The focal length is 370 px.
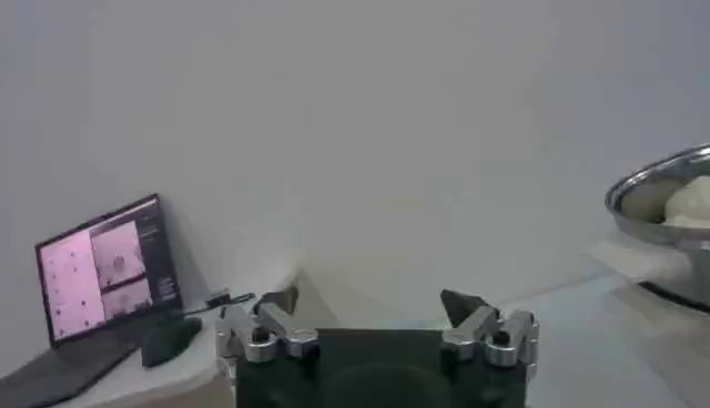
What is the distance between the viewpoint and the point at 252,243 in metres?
0.78

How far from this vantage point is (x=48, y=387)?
573 mm

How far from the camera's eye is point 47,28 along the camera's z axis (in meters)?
0.79

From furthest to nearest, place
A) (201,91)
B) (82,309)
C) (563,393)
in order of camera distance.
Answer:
(82,309)
(201,91)
(563,393)

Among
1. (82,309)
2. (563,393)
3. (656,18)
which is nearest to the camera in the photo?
(563,393)

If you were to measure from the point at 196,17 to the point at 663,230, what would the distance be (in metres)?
0.81

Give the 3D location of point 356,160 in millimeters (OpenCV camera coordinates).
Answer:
(8, -86, 711)

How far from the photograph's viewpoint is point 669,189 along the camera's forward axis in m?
0.44

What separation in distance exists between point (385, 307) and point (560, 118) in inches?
18.97

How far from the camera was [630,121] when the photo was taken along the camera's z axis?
606 mm

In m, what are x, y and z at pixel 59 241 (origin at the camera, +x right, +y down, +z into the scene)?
(-0.692, 0.086, 0.856)

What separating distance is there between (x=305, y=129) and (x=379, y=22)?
9.36 inches

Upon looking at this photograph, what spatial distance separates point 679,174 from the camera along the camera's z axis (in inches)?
17.25

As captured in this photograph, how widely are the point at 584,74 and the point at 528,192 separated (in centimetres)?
21.3

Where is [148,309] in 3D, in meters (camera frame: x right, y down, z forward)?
(-0.434, 0.224, 0.772)

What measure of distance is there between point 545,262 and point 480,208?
0.509 feet

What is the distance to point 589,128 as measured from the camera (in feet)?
2.04

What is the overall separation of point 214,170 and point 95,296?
400 millimetres

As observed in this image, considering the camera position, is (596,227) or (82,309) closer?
(596,227)

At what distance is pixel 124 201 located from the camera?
0.82m

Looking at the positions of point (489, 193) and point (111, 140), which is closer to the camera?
point (489, 193)

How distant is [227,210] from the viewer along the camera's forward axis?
78.1 centimetres

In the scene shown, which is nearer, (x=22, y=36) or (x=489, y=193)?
(x=489, y=193)
